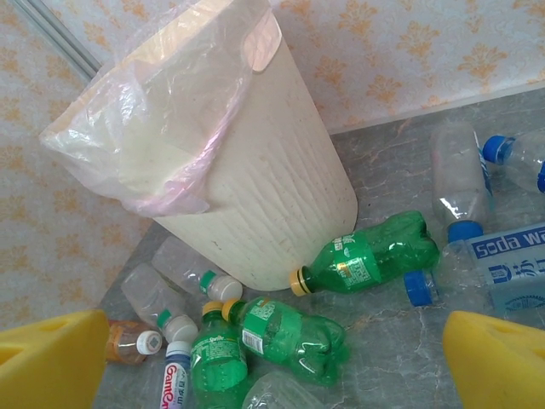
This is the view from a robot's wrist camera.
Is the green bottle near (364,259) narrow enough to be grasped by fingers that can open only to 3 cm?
No.
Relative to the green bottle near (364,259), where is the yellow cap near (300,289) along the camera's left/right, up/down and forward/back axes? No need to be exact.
Left 6 cm, then down 4 cm, then forward 4 cm.
